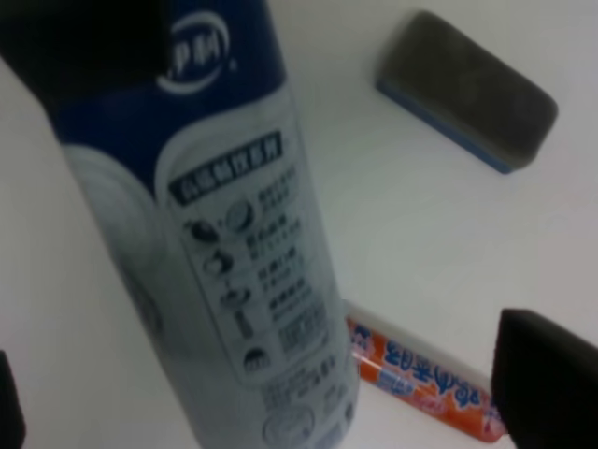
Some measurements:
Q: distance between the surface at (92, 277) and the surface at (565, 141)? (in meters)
Close to 0.323m.
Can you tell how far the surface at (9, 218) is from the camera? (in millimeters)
343mm or so.
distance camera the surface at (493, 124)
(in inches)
14.5in from the camera.
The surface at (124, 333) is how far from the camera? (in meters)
0.341m or so.
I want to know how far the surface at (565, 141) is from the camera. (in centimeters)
Depth: 39.7cm.
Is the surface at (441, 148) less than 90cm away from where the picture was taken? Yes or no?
Yes.
